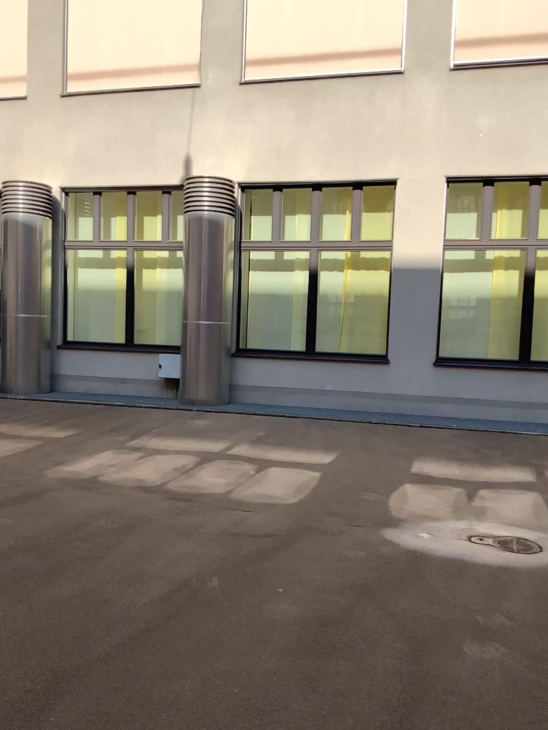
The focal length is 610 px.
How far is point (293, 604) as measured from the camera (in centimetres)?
319

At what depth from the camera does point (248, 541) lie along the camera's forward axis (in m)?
4.10

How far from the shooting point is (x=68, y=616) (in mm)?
2936

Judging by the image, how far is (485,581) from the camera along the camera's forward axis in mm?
3613

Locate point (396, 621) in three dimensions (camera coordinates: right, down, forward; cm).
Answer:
(61, 130, 304)

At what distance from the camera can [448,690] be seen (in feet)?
8.06

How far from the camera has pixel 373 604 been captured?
3229 mm

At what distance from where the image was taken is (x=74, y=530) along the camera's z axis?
4090 mm

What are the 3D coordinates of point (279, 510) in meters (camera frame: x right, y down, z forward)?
(0.04, 1.17, 4.79)

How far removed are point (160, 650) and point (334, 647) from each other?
782mm

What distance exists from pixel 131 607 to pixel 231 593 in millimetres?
540

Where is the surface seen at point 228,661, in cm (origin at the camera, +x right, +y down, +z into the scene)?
(-20, 128, 260)

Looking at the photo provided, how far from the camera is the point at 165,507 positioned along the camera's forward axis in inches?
184

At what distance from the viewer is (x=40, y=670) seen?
246 cm
